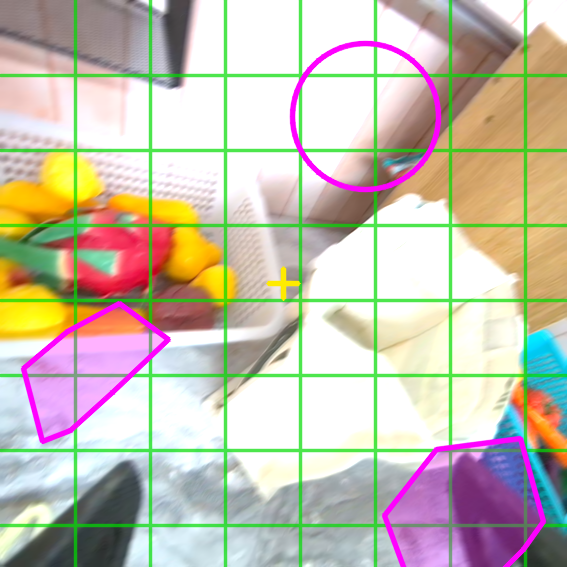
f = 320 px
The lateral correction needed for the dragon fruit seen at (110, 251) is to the left.
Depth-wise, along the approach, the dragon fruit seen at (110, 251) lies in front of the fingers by 26 cm.
